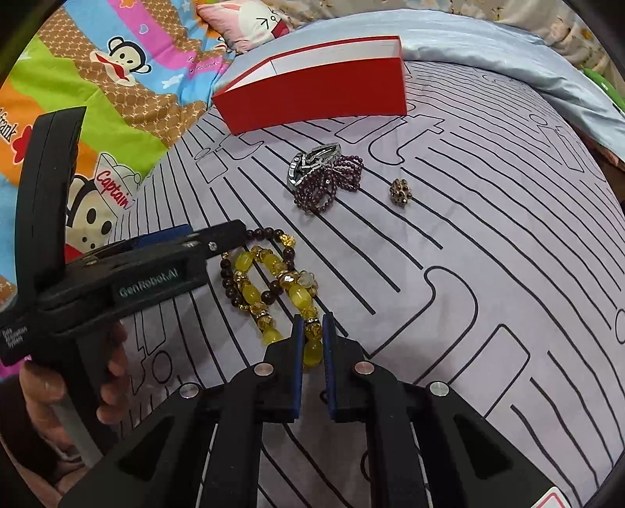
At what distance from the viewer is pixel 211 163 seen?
26.1 cm

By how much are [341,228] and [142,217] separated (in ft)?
0.89

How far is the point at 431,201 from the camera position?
0.476 feet

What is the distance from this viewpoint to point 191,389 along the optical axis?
0.207ft

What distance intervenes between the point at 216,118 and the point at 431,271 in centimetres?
42.7

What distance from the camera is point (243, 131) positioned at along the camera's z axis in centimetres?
27.7

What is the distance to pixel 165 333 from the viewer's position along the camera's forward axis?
6.10 inches

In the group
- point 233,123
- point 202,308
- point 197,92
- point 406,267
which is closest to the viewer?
point 406,267

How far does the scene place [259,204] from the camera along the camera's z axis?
0.633 feet

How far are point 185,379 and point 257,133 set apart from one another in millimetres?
273

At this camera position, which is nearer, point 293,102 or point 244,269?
point 244,269

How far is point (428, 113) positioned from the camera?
19.5 cm

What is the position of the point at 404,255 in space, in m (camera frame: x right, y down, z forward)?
(0.052, -0.004, 0.134)

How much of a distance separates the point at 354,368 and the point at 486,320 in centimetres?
7.9

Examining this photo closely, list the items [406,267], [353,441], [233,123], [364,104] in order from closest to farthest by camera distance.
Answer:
[353,441], [406,267], [364,104], [233,123]

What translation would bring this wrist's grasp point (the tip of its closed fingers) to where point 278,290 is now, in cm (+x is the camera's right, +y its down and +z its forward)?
(-2.3, -2.0, 1.6)

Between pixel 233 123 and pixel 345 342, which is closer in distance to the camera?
pixel 345 342

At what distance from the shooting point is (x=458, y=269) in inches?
4.68

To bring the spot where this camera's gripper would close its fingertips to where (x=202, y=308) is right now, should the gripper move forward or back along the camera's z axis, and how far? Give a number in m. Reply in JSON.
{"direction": "forward", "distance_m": 0.027}

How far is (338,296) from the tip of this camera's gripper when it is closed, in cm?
2.2

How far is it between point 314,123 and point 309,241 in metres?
0.16

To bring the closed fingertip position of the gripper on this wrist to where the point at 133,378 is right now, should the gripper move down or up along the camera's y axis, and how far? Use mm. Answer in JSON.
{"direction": "down", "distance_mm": 61}

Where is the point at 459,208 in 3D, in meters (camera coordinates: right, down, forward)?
(0.096, -0.036, 0.136)

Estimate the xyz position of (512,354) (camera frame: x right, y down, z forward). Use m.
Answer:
(0.102, 0.047, 0.086)

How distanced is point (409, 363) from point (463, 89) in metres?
0.33

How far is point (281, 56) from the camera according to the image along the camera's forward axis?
0.992 ft
